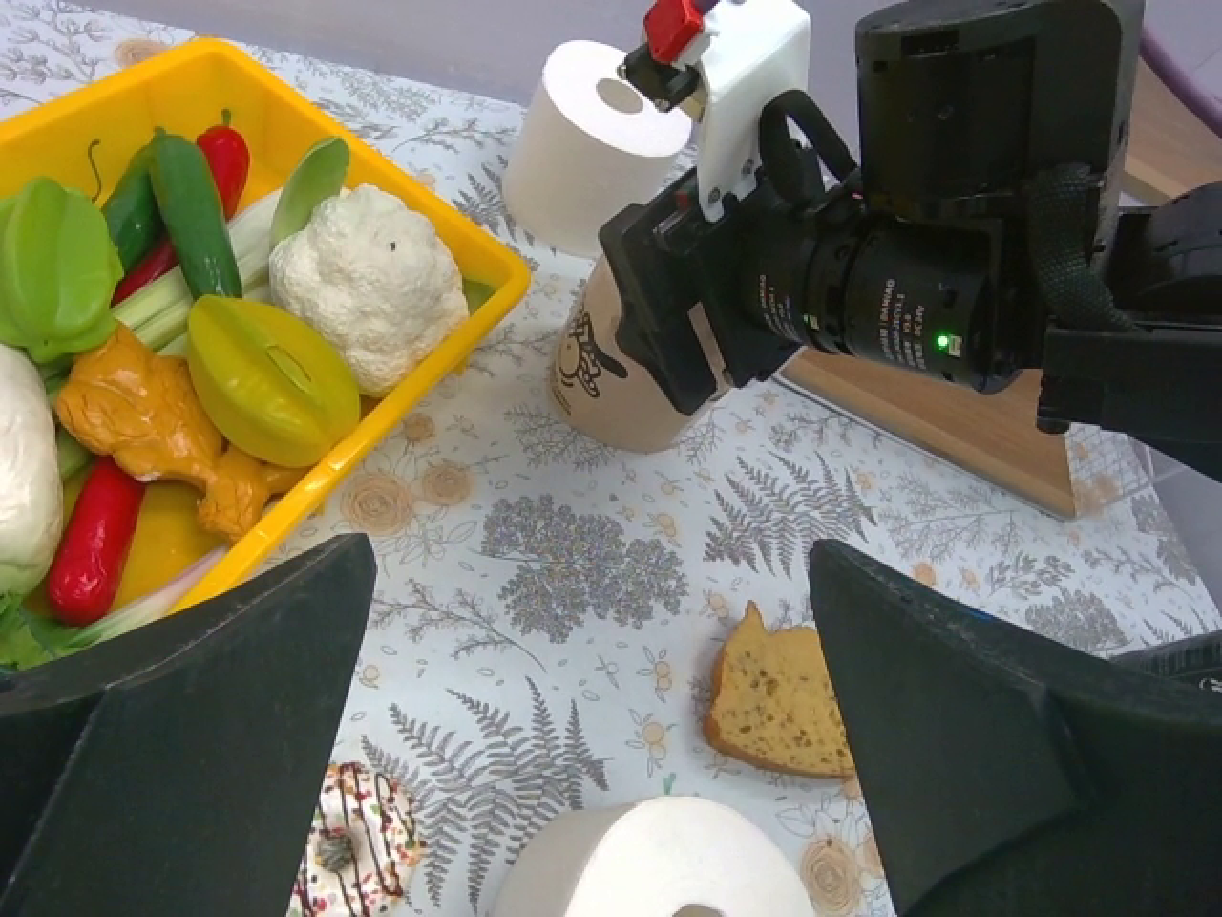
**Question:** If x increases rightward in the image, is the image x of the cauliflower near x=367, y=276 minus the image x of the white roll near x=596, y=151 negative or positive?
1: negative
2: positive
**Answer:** 1

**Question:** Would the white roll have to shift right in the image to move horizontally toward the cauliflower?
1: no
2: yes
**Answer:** 1

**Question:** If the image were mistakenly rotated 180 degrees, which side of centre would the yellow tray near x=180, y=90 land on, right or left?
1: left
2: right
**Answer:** 2

